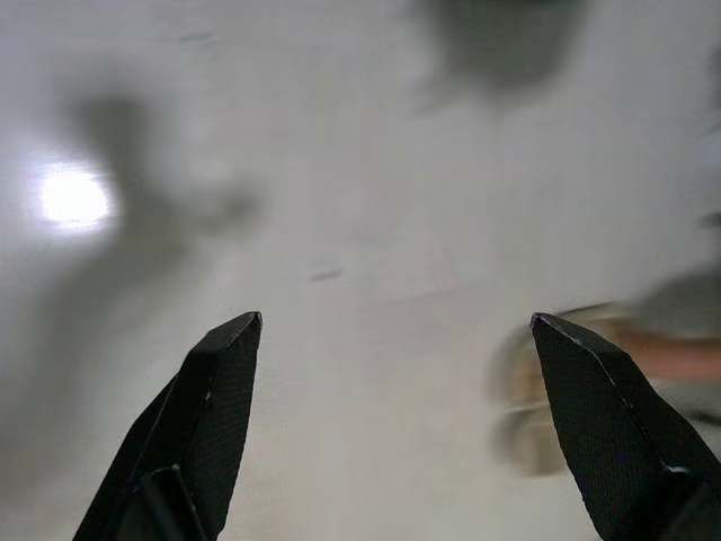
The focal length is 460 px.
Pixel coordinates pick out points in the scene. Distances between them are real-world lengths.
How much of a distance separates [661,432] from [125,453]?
0.082 meters

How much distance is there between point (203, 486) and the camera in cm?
7.3

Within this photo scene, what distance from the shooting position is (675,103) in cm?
85.3

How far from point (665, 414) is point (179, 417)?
79 mm

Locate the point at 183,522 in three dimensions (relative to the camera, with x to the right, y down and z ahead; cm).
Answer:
(-2.7, 3.9, 6.9)

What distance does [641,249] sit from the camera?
852 mm

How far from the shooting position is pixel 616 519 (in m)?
0.077

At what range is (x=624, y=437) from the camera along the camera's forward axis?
0.075m

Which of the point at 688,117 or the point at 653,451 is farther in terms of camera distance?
the point at 688,117

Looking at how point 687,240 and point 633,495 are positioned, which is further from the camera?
point 687,240

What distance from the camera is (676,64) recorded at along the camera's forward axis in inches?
33.45

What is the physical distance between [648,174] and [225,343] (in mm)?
964

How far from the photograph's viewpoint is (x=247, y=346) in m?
0.089

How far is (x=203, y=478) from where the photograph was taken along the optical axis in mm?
73

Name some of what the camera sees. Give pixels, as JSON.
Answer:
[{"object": "pale floor", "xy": [337, 224]}]

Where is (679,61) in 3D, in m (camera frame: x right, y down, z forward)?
(0.596, -0.381, 0.850)

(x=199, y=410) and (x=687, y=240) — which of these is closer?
(x=199, y=410)
